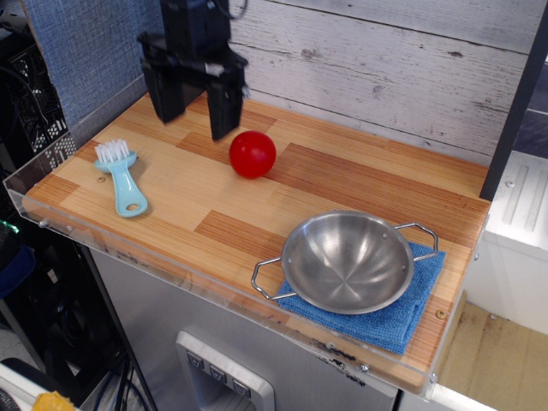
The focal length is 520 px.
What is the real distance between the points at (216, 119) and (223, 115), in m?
0.008
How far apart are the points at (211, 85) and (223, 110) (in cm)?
2.1
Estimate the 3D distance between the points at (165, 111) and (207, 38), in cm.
7.8
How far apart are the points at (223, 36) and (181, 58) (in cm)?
4.0
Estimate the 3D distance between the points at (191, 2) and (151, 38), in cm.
6.7
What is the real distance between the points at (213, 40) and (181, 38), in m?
0.026
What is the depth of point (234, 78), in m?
0.382
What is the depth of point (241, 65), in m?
0.367
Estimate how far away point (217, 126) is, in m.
0.399
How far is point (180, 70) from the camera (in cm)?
40.3
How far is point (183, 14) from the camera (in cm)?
36.1
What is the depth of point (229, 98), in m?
0.386
